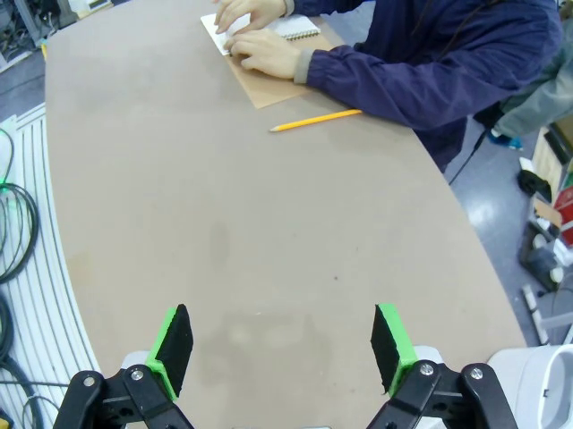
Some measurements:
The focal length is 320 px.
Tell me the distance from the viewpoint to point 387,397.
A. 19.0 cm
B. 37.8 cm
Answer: B
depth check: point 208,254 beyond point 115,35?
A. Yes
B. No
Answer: B
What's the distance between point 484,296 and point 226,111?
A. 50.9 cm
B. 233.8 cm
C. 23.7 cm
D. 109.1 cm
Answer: A
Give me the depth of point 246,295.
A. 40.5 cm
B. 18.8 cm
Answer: A
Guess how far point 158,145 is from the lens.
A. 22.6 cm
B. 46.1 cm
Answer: B
